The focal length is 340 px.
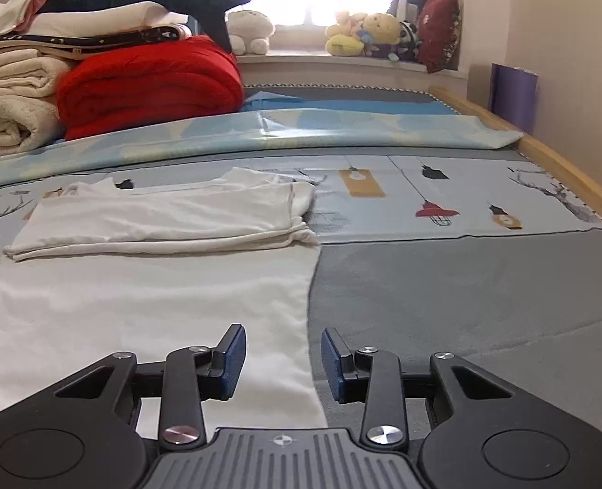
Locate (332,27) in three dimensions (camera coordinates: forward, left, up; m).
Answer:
(1.368, -0.155, 0.994)

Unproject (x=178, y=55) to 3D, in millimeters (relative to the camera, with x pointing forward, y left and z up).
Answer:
(807, 328, 521)

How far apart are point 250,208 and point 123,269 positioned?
0.191m

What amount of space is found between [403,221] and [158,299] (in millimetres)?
349

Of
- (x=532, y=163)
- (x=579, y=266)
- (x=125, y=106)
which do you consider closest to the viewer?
(x=579, y=266)

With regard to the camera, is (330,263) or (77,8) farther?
(77,8)

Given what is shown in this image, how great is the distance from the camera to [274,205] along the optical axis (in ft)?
1.541

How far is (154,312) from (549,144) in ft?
4.699

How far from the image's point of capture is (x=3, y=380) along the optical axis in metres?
0.231

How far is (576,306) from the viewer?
0.340 metres

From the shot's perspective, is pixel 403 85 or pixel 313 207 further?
pixel 403 85

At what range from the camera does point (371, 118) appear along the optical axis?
3.008ft

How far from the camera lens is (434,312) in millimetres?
343

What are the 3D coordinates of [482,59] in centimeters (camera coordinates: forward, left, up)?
(127.1, -84.1, 84.8)

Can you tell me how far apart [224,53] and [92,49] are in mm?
428

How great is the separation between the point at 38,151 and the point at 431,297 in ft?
3.544

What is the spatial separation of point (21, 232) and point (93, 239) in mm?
176

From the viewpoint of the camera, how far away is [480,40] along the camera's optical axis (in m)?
1.222

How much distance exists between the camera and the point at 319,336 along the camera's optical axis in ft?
1.044

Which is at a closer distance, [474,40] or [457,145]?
[457,145]

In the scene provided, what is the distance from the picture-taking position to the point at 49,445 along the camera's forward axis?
43 mm

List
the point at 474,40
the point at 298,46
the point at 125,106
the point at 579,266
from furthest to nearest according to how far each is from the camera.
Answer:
the point at 298,46 > the point at 474,40 > the point at 125,106 > the point at 579,266

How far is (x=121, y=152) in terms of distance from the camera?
0.723m
